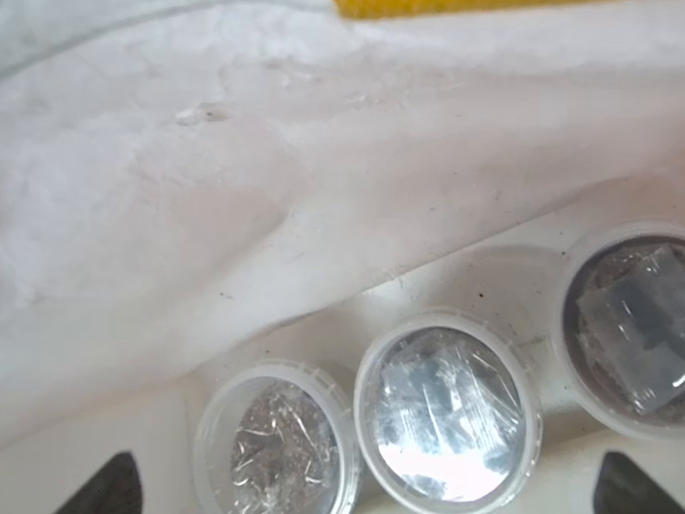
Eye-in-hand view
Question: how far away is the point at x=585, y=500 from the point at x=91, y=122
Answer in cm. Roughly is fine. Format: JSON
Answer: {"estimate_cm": 21}

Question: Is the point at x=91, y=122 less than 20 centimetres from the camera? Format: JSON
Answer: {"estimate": true}

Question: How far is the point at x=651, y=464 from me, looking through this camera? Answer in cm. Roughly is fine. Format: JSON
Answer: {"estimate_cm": 21}

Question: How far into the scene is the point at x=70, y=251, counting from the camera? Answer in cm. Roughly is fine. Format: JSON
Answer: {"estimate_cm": 13}

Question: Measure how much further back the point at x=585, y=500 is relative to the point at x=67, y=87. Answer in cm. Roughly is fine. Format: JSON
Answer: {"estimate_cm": 12}

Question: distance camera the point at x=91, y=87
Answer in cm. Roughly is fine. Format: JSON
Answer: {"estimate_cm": 9}

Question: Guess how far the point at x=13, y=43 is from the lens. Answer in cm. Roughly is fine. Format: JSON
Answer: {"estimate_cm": 8}

